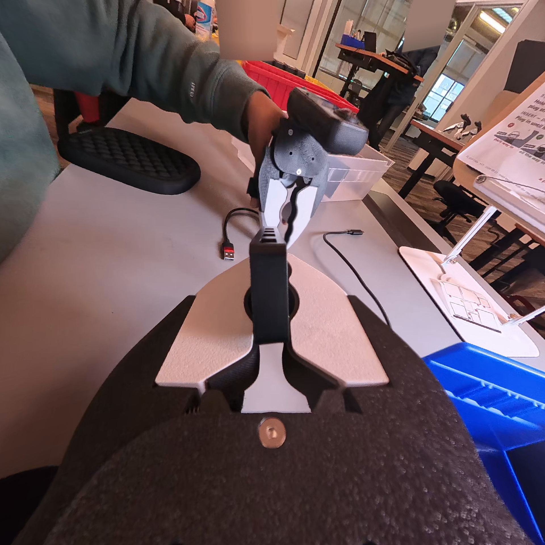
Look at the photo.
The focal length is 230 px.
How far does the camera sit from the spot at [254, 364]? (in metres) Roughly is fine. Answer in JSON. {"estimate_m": 0.08}
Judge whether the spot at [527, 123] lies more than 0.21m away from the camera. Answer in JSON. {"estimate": true}
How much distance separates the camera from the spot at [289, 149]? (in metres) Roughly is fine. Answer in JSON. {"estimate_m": 0.26}
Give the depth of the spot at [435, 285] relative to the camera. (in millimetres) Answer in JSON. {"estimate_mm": 393}
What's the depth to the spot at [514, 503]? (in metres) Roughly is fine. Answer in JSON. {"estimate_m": 0.19}
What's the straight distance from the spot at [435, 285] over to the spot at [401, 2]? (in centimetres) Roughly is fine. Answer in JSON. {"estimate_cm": 743}
